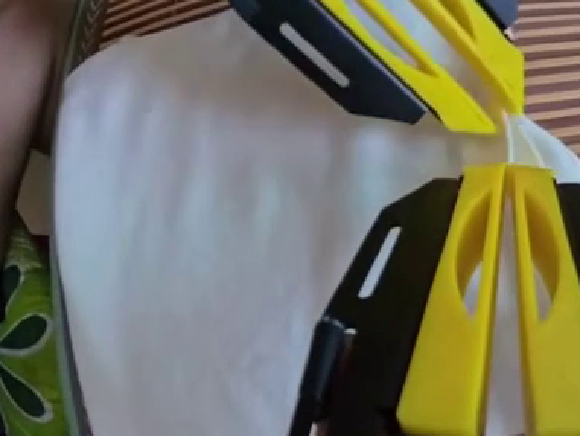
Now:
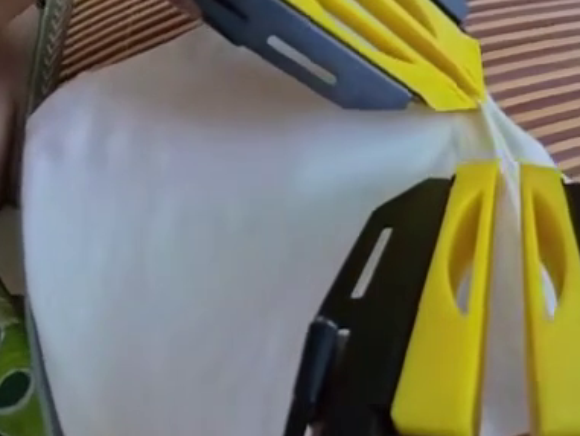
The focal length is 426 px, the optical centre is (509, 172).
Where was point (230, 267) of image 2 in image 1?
[264, 250]
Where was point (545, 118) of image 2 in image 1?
out of view
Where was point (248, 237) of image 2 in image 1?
[285, 222]
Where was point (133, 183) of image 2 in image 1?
[170, 155]
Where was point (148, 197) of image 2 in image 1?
[185, 171]
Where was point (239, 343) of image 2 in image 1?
[267, 324]
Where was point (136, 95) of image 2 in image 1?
[178, 65]
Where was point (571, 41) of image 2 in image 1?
out of view
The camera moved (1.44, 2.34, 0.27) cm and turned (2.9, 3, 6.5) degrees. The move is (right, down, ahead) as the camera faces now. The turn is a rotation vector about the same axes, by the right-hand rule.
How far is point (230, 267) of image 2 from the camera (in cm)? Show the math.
Same point in image 1: (264, 250)
Lens distortion: too large to triangulate
Depth by eye ≈ 26.3 cm
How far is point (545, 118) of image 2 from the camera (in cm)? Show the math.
Same point in image 1: out of view, so can't triangulate
Depth by eye ≈ 33.7 cm
